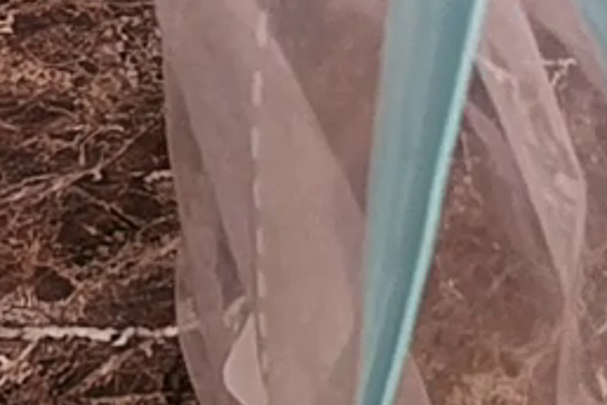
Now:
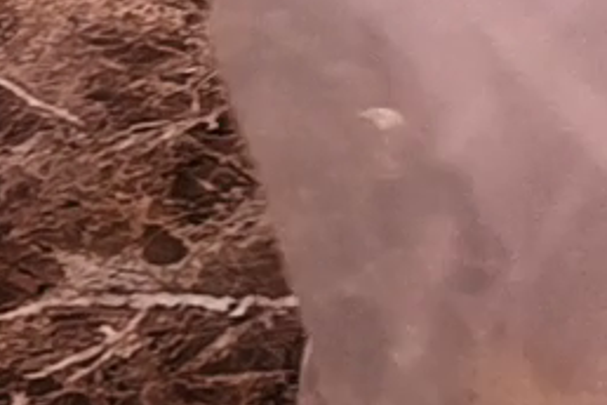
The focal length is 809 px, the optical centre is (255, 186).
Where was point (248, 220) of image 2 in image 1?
[129, 260]
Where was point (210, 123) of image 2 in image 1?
[95, 175]
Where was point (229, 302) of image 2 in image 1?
[112, 333]
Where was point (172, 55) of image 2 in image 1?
[61, 115]
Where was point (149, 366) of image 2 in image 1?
[40, 390]
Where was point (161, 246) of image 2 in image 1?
[50, 284]
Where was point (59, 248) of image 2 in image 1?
out of view
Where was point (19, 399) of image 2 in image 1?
out of view
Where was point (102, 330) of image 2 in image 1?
out of view
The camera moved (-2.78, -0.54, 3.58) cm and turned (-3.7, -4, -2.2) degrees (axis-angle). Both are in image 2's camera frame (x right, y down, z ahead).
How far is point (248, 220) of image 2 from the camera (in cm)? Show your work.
Match in image 1: (129, 260)
Lens distortion: small
With the camera's turn undone = (129, 260) rotated by (3.7, 4, 2.2) degrees = (185, 203)
Disparity in x = 185 - 248 = -63 px
Pixels from centre = 185 - 255 = -70 px
Depth = (focal length * move right - pixels from centre * move ahead) / disparity = (809 * (-2.78) - (-70) * 3.58) / (-63) = (-2249.02 - (-250.6)) / (-63) = -1998.42 / (-63) = 31.7 cm
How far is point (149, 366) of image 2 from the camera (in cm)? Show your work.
Match in image 1: (40, 390)
Lens distortion: too large to triangulate
Depth by eye: about 26.5 cm
